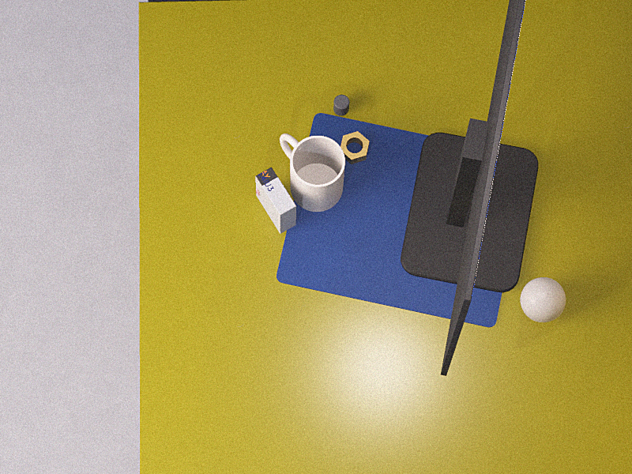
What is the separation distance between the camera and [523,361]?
262.1 cm

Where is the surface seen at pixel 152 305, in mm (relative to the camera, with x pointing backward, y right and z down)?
(-2639, -230, 96)

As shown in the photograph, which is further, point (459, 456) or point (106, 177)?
point (106, 177)

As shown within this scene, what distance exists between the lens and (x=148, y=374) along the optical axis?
2608 millimetres

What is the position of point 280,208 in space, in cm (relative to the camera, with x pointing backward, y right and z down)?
(-259.6, -4.9, -3.9)

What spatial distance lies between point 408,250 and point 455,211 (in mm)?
94

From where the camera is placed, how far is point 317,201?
2640mm

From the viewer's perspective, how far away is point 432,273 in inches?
104.21

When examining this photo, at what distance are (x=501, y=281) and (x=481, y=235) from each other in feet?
1.65

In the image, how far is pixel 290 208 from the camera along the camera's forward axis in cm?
259.6

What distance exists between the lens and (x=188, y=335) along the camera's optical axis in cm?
262.6

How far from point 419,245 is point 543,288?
0.623 feet

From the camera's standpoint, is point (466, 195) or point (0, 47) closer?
point (466, 195)

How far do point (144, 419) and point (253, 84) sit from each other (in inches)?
20.45

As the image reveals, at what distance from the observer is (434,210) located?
2.68 metres

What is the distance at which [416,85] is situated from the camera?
274.9 cm

